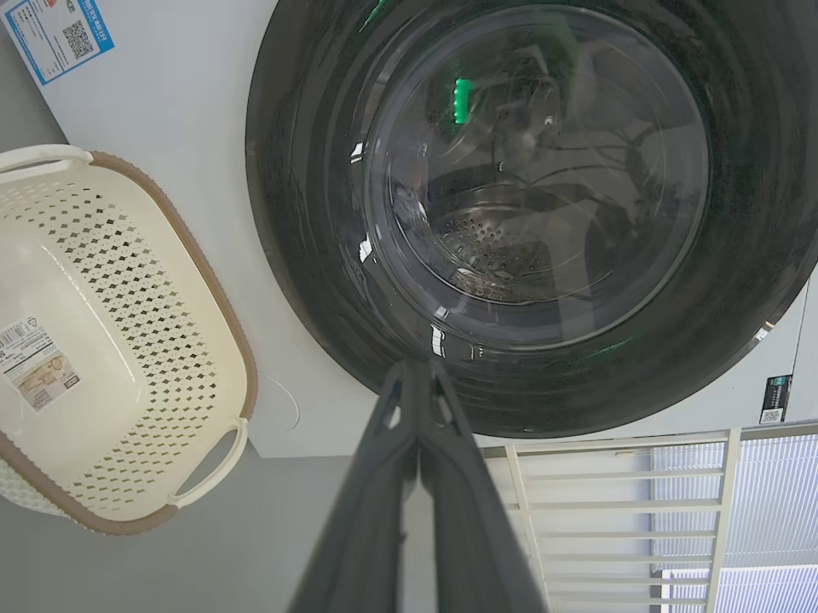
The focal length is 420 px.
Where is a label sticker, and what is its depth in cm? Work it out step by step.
Position in the image: (30, 360)
Edge pixels: (5, 329), (56, 398)
Span in the image = sqrt((56 - 5)^2 + (398 - 329)^2) = 86 px
Real span: about 7.6 cm
Depth = focal length * real span / span in the image = 420 * 7.6 / 86 = 37.1 cm
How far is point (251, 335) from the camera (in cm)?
48.0
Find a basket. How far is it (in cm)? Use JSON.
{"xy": [72, 364], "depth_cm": 40.3}
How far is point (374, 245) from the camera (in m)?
0.398
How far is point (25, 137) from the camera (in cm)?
38.9
